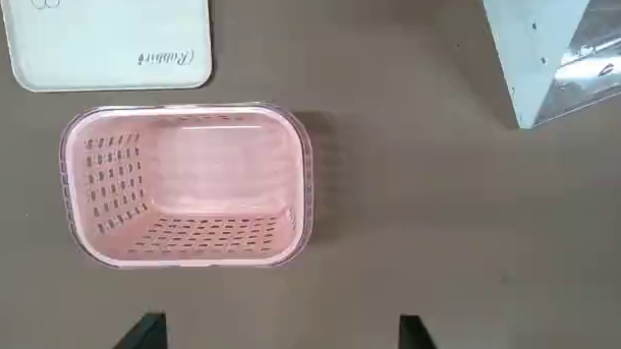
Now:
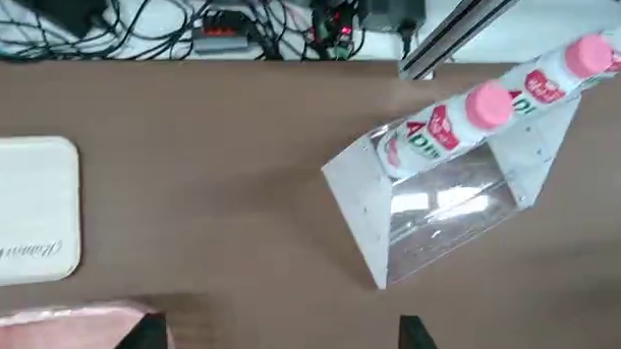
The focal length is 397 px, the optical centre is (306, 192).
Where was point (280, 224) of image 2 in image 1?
[418, 45]
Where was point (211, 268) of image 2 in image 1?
[339, 88]
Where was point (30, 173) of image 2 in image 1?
out of view
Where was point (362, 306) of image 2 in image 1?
[497, 146]
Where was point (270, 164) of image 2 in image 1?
out of view
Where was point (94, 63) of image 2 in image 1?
out of view
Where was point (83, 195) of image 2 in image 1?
[212, 1]
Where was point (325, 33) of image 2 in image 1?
out of view
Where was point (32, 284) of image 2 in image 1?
[170, 91]
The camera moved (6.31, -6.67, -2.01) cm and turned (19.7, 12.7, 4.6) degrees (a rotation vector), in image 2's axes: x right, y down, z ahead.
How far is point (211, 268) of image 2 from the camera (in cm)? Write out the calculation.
Same point in image 1: (339, 88)
Lens distortion: small
Without the rotation = (339, 88) rotated by (-19.7, -12.7, -4.6) degrees = (247, 228)
Disparity in y = 228 - 268 = -40 px
Pixels from centre = 228 - 192 = 36 px
Depth = (focal length * move down - pixels from centre * move ahead) / disparity = (397 * (-6.67) - 36 * (-2.01)) / (-40) = (-2647.99 - (-72.36)) / (-40) = -2575.63 / (-40) = 64.4 cm
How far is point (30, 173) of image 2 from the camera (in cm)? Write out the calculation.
Same point in image 1: out of view, so can't triangulate
Estimated depth ~ 60.5 cm
